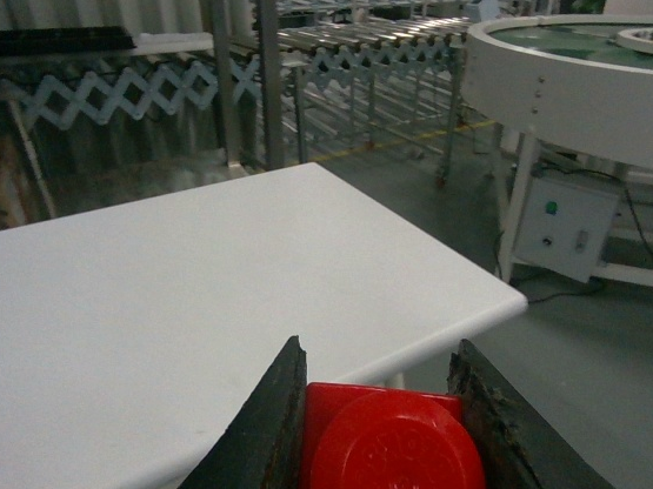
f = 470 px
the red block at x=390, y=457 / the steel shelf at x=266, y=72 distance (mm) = 1139
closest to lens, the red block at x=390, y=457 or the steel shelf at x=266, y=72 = red block
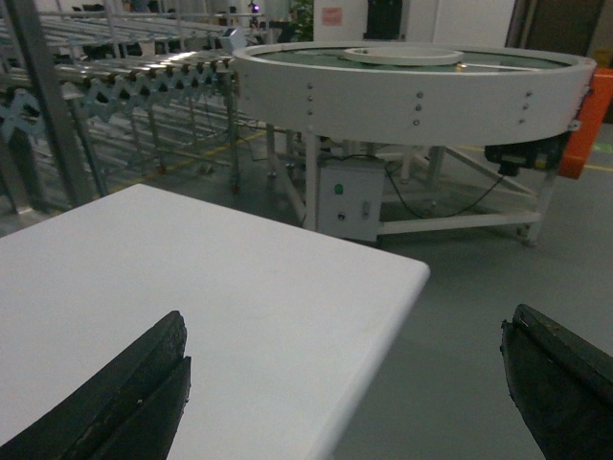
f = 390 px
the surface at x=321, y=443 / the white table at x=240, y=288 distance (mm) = 197
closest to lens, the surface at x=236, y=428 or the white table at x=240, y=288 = surface at x=236, y=428
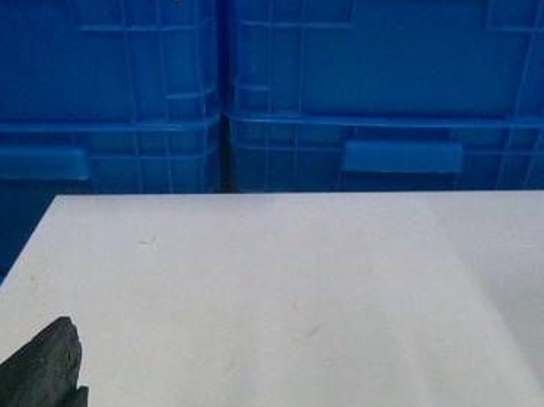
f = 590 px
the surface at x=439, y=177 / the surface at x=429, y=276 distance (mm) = 151
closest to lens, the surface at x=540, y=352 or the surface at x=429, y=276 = surface at x=540, y=352
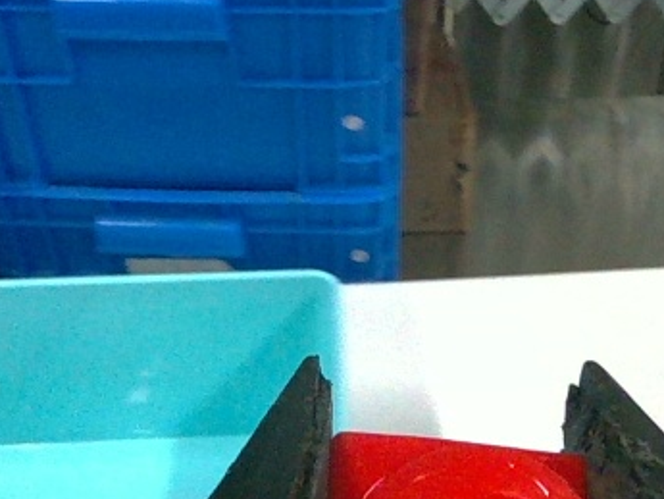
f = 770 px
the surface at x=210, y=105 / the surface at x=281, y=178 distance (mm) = 70
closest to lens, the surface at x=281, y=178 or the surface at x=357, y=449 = surface at x=357, y=449
